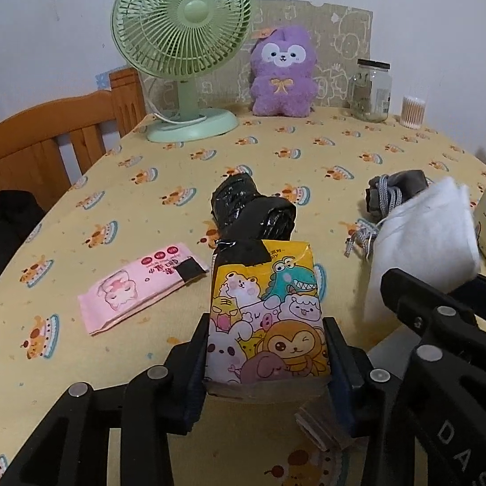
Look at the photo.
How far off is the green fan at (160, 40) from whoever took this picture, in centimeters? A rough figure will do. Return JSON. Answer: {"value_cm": 26}
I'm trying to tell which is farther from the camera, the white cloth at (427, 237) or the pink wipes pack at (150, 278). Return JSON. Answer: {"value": "pink wipes pack"}
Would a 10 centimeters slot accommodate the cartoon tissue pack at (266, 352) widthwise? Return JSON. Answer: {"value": true}
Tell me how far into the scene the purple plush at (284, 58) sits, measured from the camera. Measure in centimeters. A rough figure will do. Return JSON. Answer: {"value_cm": 45}
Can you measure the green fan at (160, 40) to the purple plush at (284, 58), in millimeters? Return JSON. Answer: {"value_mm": 281}
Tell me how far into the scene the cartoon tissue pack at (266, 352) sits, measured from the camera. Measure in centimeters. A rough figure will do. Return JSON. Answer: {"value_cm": 10}
